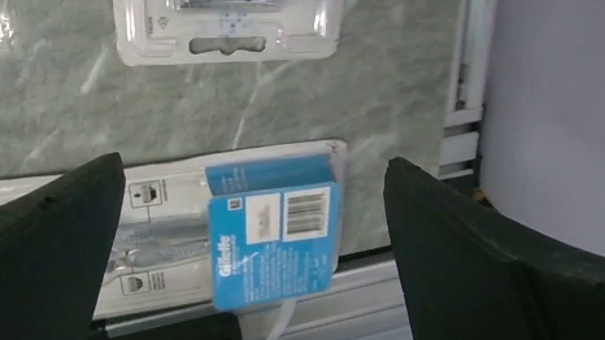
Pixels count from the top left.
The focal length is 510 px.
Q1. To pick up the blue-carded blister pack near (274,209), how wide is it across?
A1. 7.1 cm.

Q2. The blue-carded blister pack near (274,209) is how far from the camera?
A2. 26.7 cm.

